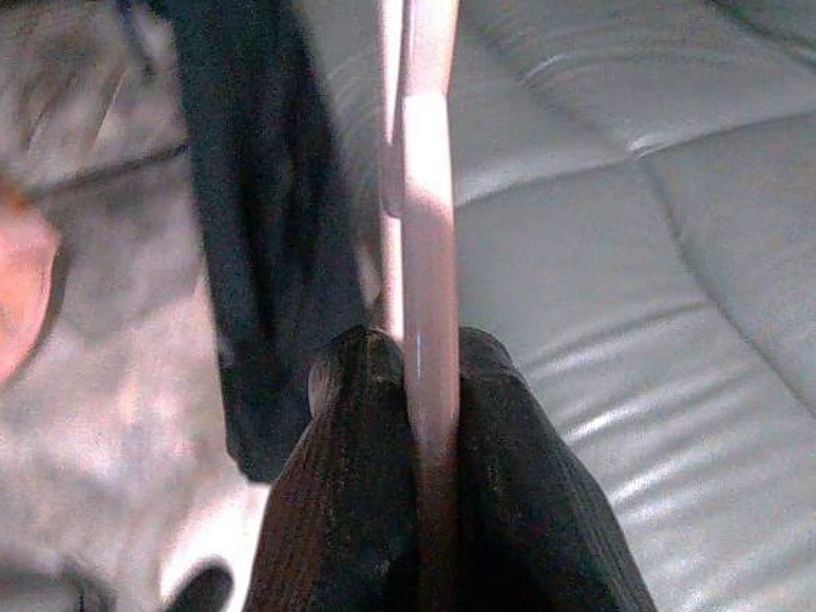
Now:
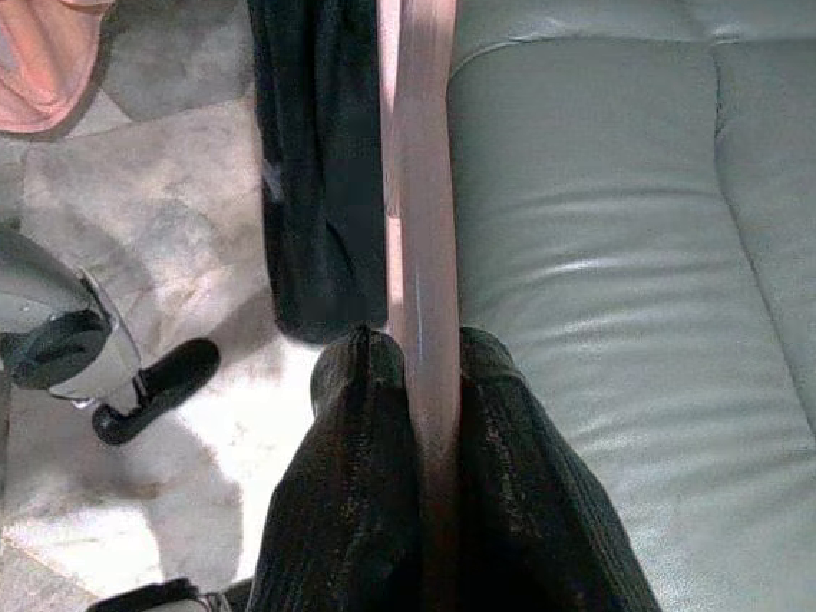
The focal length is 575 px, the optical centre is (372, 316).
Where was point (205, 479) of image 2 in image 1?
out of view
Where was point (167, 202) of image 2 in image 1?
[139, 421]
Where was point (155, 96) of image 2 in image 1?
[107, 314]
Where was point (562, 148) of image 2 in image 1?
[543, 301]
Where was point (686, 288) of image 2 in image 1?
[717, 414]
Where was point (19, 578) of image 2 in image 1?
out of view
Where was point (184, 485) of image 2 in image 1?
out of view
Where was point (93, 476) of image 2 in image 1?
out of view
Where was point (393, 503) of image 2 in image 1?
on the gripper
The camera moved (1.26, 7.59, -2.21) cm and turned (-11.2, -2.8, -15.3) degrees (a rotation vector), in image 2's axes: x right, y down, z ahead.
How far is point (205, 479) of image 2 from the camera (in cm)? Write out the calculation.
Match in image 1: out of view, so can't triangulate
Depth by eye ≈ 74.7 cm
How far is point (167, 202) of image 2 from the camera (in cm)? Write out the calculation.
Match in image 1: (139, 421)
Lens distortion: small
With the camera's turn undone = (139, 421) rotated by (11.2, 2.8, 15.3) degrees = (168, 248)
Disparity in y = 248 - 202 = 46 px
Pixels from centre = 248 - 316 = -68 px
Depth = (focal length * move down - pixels from centre * move ahead) / disparity = (575 * 7.59 - (-68) * (-2.21)) / 46 = (4364.25 - 150.28) / 46 = 4213.97 / 46 = 91.6 cm
